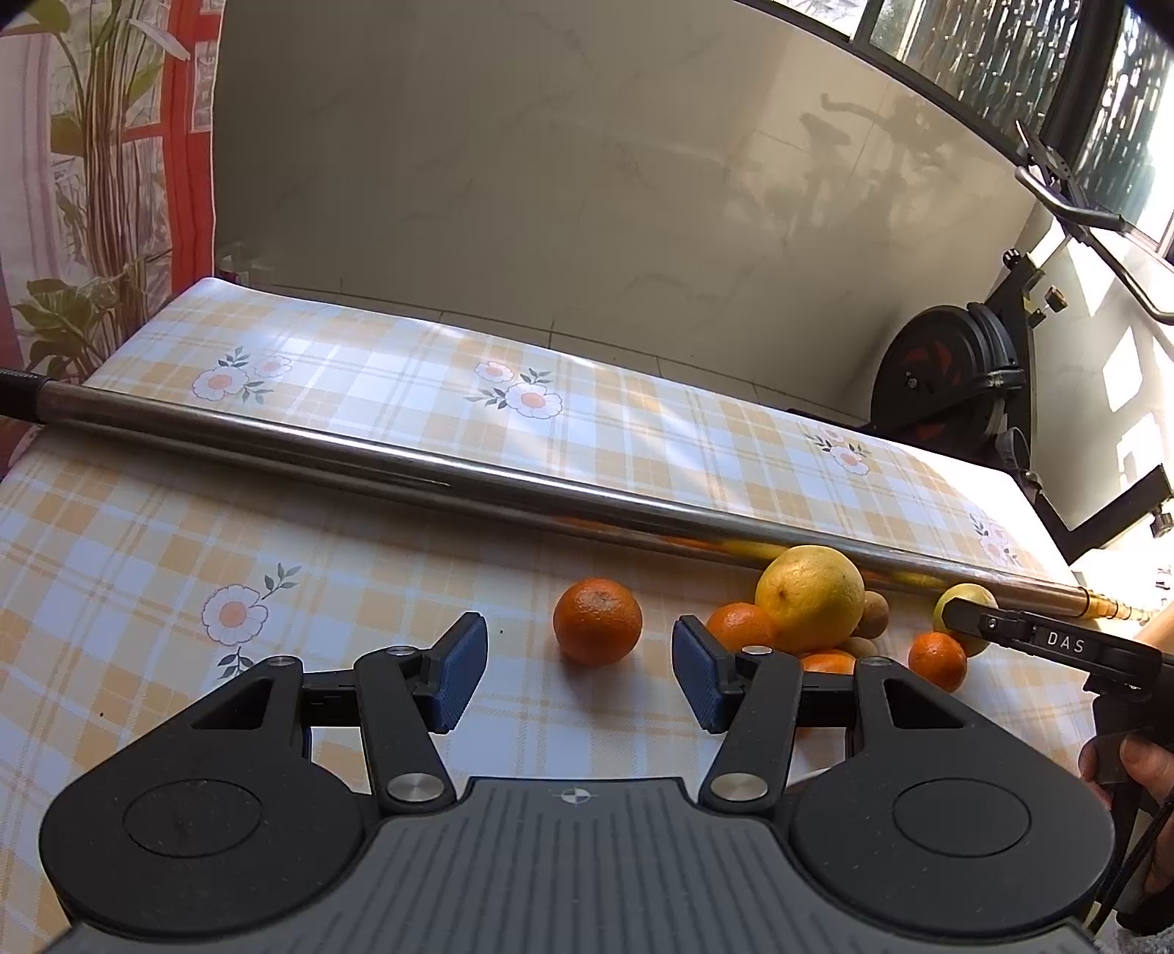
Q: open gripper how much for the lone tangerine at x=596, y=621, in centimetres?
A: About 3.8 centimetres
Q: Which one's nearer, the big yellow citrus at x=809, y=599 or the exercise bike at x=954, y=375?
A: The big yellow citrus
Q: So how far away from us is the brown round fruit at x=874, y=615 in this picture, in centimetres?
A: About 27.6 centimetres
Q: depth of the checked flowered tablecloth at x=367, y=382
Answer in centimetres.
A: About 33.7 centimetres
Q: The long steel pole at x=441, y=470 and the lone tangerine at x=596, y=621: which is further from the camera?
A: The long steel pole
